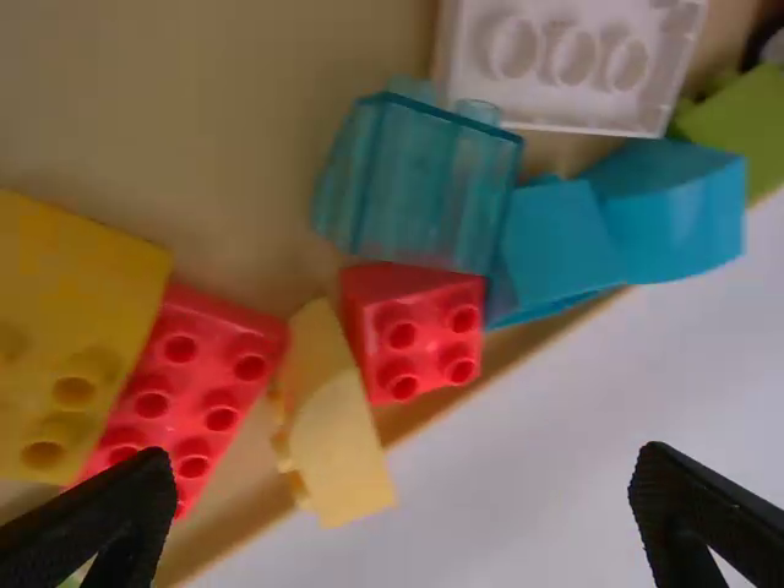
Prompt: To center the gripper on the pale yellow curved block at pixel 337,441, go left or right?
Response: Left.

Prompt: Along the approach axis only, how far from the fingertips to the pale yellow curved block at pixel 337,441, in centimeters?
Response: 1.7 centimeters.

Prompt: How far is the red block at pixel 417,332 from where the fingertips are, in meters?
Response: 0.035 meters.

